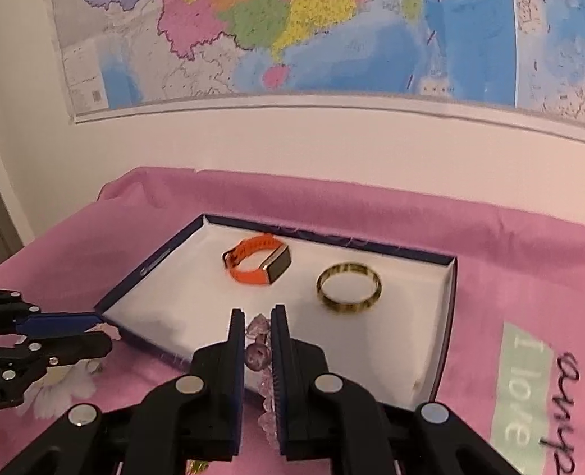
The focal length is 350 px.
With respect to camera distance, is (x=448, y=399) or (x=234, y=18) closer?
(x=448, y=399)

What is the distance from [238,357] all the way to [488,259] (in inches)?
13.80

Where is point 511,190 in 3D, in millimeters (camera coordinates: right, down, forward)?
(249, -52, 331)

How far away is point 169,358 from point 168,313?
0.077m

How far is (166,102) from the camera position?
48.0 cm

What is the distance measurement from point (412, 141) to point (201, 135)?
30.4cm

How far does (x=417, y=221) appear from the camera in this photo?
379 millimetres

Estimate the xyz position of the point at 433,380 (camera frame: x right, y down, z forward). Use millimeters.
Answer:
(103, 101, 216)

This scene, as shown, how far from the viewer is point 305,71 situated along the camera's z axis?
1.206 ft

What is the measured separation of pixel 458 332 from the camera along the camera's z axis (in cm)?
26.2

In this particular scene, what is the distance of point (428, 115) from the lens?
1.099 feet

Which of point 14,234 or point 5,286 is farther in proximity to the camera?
point 14,234

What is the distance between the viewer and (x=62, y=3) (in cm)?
44.4

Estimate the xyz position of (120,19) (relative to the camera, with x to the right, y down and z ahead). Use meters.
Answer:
(-0.268, -0.355, 0.422)

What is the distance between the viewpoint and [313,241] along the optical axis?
36.3 centimetres

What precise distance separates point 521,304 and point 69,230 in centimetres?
62.4

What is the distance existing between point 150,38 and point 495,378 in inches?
23.13

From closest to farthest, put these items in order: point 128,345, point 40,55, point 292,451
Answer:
point 292,451 → point 128,345 → point 40,55

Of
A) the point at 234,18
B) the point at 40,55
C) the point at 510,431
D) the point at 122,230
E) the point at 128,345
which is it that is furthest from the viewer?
the point at 40,55

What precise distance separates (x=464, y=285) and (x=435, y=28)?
0.254 metres

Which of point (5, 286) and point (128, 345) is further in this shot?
point (5, 286)

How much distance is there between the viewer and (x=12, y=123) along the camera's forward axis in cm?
77.4

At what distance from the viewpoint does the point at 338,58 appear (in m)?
0.342
